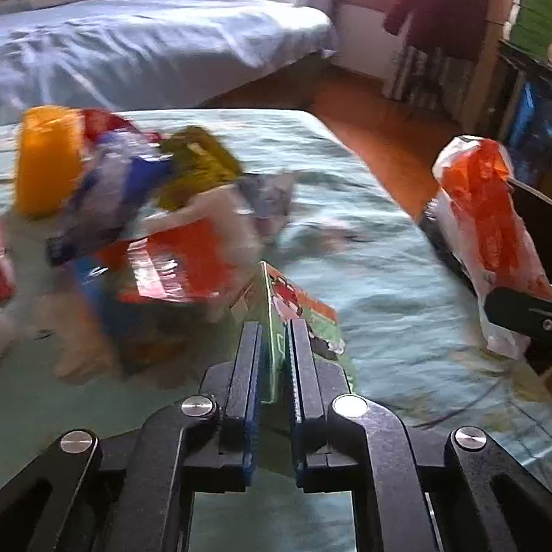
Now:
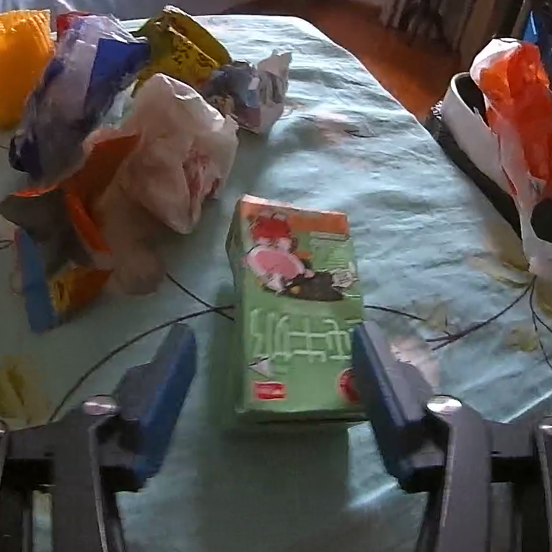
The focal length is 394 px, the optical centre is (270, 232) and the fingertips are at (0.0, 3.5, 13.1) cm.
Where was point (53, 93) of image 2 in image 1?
[88, 203]
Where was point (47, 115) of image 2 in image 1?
[83, 221]
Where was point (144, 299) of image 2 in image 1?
[174, 392]
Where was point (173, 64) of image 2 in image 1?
[194, 179]
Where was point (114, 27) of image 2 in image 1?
[145, 145]
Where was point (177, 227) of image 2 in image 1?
[199, 334]
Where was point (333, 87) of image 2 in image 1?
[336, 190]
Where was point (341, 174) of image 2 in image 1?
[341, 280]
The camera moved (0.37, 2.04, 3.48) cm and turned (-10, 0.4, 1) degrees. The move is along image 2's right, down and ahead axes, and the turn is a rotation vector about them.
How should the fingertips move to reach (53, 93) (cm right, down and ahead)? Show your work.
In image 1: (88, 203)
Lens distortion: too large to triangulate
Estimated depth ≈ 17.7 cm
Right of the camera ≈ -11.5 cm
Down from the camera ≈ -7.4 cm
From the fingertips = (right, down, depth) - fingertips = (-11.5, -7.4, 17.7) - (0.0, 3.5, 13.1) = (-11.5, -10.9, 4.6) cm
Would closing now pinch that exact spot? no
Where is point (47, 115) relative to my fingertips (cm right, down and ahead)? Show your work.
In image 1: (83, 221)
Lens distortion: too large to triangulate
Estimated depth ≈ 17.9 cm
Right of the camera ≈ -11.9 cm
Down from the camera ≈ -6.2 cm
From the fingertips = (right, down, depth) - fingertips = (-11.9, -6.2, 17.9) - (0.0, 3.5, 13.1) = (-11.9, -9.7, 4.8) cm
Would closing now pinch that exact spot? no
